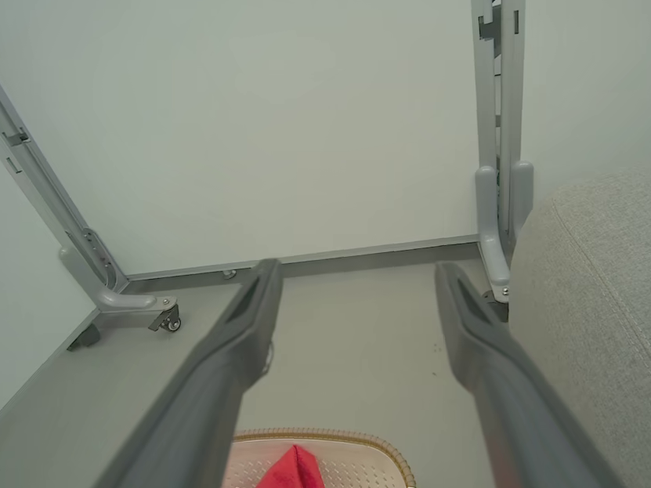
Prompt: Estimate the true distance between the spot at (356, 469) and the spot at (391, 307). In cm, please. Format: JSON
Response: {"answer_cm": 39.1}

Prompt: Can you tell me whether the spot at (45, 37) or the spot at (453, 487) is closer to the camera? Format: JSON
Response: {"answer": "spot at (453, 487)"}

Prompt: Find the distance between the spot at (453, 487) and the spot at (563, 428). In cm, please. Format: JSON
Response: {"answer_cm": 55.0}

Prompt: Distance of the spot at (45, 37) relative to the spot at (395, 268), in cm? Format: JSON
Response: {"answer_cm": 86.3}

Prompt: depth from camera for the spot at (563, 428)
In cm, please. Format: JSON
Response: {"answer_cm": 6.2}

